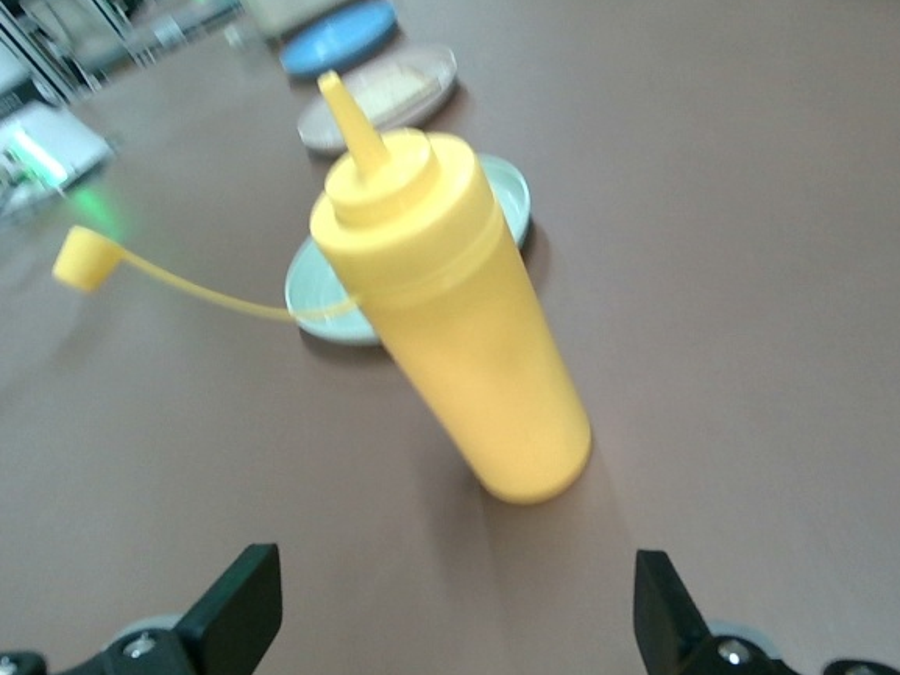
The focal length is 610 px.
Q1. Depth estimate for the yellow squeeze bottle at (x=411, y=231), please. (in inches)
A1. Maybe 7.2 in.

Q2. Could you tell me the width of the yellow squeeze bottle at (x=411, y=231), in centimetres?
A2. About 5.7 cm, judging by the image.

